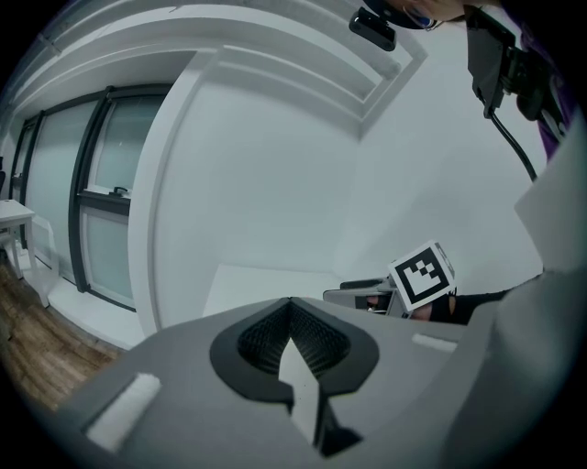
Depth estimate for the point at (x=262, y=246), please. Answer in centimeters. roughly 63.1 centimeters
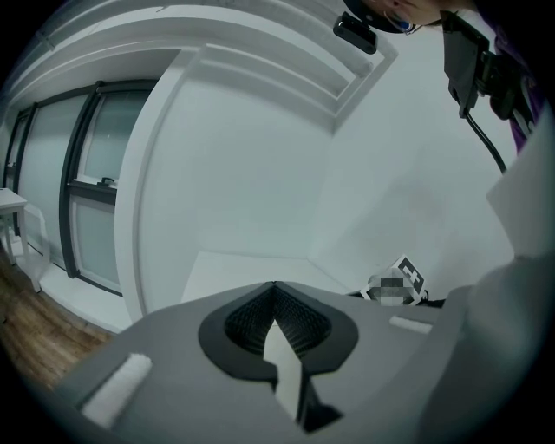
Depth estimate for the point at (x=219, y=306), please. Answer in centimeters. roughly 6.7 centimeters
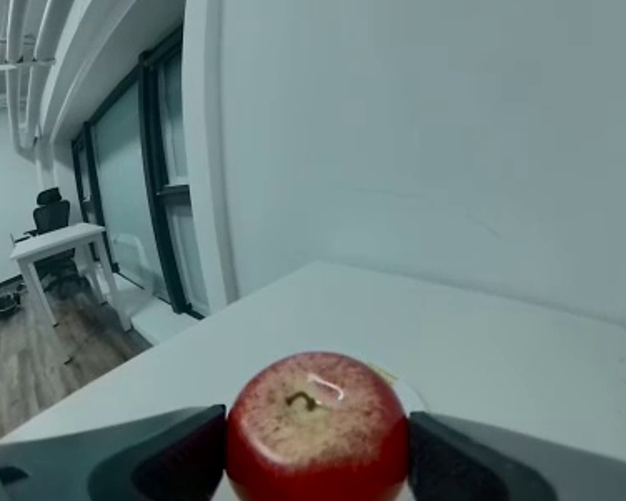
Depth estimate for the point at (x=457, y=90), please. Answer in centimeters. roughly 33.9 centimeters
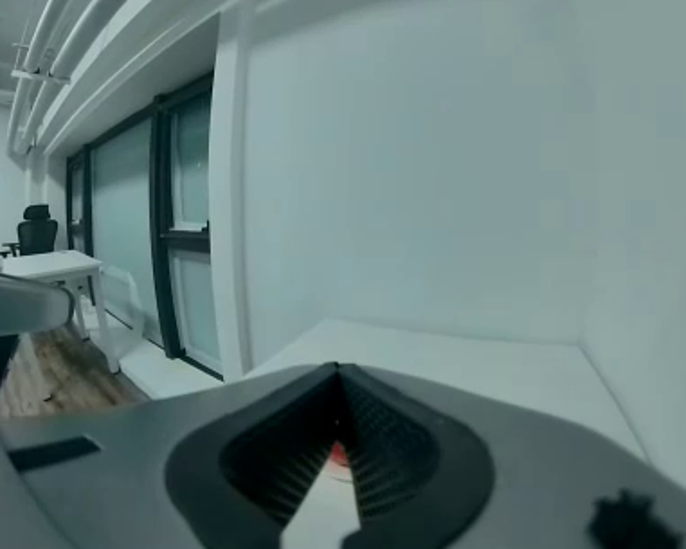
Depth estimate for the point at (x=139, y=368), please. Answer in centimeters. roughly 153.7 centimeters
